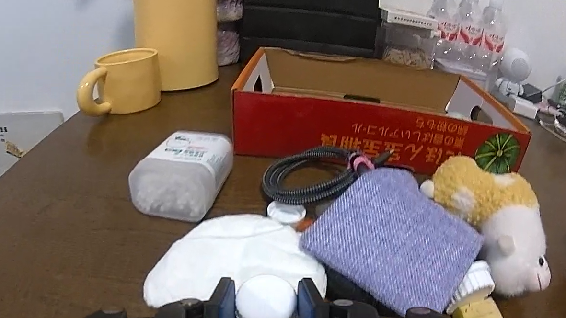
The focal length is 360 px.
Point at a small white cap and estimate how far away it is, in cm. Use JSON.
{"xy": [295, 212], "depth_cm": 27.4}
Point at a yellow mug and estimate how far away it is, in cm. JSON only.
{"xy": [125, 76], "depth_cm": 43.2}
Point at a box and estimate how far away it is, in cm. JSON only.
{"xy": [293, 102], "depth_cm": 32.2}
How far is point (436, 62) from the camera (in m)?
0.622
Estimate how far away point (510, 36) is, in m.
0.623
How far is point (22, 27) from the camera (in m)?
0.739
